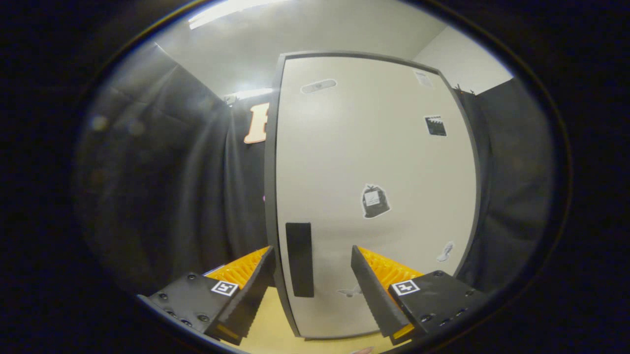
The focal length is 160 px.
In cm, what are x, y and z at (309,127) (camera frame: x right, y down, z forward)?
(-1.4, -9.1, 21.4)

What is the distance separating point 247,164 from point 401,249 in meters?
0.92

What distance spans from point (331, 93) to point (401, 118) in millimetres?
118

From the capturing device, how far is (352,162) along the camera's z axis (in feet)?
0.67

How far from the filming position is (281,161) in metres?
0.21

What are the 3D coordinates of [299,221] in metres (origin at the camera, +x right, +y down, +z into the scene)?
(-0.025, 0.055, 0.201)

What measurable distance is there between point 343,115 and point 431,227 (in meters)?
0.23

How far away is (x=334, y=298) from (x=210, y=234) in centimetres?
83.6

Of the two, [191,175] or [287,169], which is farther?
[191,175]

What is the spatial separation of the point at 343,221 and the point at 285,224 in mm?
76

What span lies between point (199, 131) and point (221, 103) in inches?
15.57

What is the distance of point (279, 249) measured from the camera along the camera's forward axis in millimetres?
197

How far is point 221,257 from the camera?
72.3 centimetres

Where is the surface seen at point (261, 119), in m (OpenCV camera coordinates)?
(-0.380, -0.486, 0.938)

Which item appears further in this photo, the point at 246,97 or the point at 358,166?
the point at 246,97

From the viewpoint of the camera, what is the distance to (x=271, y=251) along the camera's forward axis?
0.449 ft

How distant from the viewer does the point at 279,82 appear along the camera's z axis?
0.23 m

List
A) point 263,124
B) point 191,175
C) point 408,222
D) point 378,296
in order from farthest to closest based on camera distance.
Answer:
point 263,124, point 191,175, point 408,222, point 378,296

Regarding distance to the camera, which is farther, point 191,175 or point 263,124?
point 263,124

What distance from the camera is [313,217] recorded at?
201 mm

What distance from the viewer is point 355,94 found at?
215 millimetres

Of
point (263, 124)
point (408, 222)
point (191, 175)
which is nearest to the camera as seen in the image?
point (408, 222)

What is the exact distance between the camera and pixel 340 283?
0.618 ft
